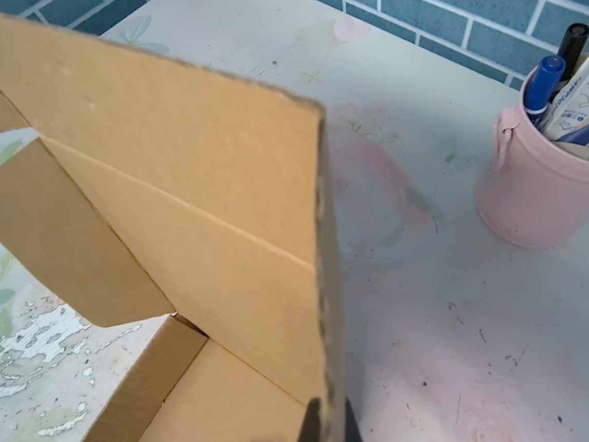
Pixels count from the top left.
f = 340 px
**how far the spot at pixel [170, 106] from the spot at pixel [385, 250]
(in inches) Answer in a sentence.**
The distance separating the spot at pixel [170, 106] and the spot at pixel [385, 250] is roughly 11 in.

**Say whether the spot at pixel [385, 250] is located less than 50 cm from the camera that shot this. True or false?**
true

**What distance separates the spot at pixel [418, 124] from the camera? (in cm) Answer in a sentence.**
Relative to the camera, the spot at pixel [418, 124] sits at a depth of 38 cm.

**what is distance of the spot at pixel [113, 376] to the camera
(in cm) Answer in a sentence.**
The spot at pixel [113, 376] lies at roughly 31 cm from the camera.

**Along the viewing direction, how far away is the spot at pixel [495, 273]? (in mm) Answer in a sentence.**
The range from the camera to the spot at pixel [495, 273] is 293 mm.

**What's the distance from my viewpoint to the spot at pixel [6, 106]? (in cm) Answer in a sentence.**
The estimated depth of the spot at pixel [6, 106] from the camera is 14 cm.

